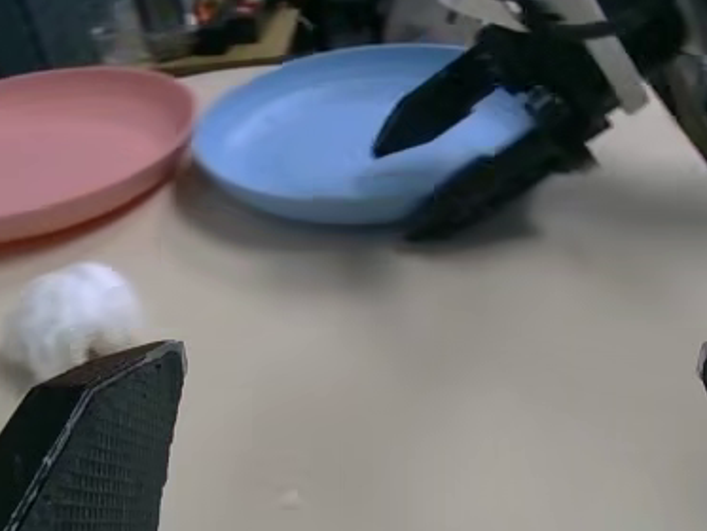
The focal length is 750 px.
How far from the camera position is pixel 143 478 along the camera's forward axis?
0.280ft

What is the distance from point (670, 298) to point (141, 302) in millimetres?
219

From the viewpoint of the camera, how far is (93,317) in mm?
296

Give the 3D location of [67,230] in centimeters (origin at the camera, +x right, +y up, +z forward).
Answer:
(-14.6, 1.7, 38.7)

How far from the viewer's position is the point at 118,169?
1.418ft

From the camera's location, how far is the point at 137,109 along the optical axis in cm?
48.3

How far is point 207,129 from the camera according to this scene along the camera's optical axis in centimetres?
44.6

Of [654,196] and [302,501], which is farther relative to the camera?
[654,196]

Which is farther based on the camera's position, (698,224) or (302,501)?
(698,224)

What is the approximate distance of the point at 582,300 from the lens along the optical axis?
0.296 m

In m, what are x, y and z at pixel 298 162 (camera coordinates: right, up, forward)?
(-0.030, 0.056, 0.419)

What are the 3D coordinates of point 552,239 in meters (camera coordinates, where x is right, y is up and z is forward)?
(0.088, 0.011, 0.331)

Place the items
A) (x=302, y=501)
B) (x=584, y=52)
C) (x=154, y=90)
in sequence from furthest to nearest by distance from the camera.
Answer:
(x=154, y=90), (x=584, y=52), (x=302, y=501)

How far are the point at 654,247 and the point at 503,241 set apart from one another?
65mm

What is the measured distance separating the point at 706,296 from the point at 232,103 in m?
0.306

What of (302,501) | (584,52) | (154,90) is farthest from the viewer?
(154,90)

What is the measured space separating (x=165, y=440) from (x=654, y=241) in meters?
0.278

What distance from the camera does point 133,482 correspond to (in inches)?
3.25

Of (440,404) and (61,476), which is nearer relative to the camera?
(61,476)

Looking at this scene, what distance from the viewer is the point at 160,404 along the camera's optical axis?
0.308 ft

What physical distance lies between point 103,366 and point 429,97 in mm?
297

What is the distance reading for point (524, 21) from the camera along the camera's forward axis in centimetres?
28.9

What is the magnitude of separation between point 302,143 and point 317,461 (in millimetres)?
240
